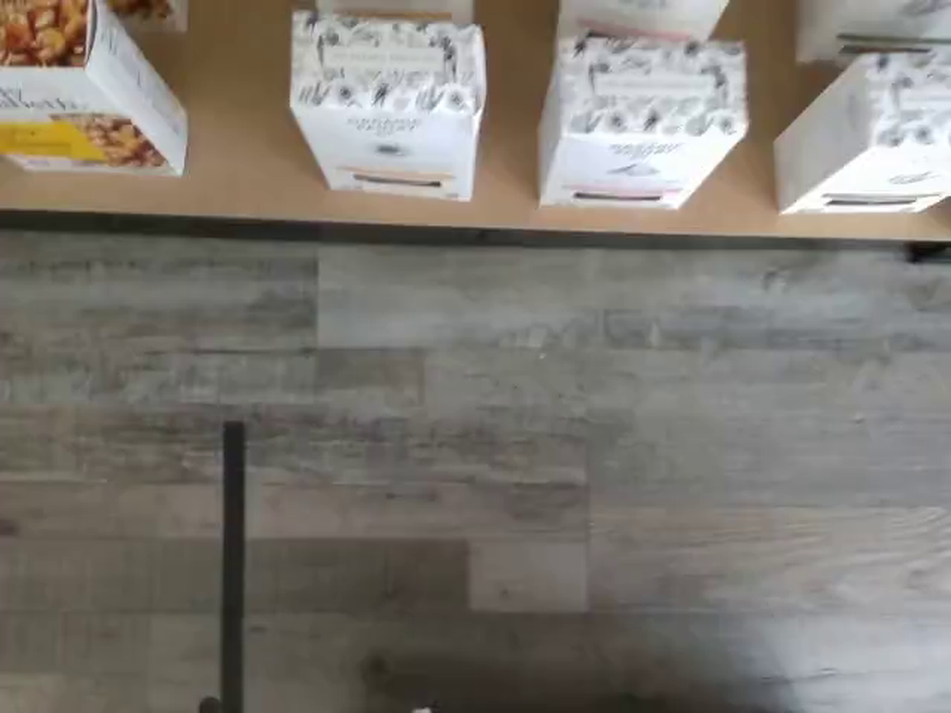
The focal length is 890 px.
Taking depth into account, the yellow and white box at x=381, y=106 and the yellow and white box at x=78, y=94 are 19.9 centimeters apart.
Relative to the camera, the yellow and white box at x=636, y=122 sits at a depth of 58.2 centimeters.
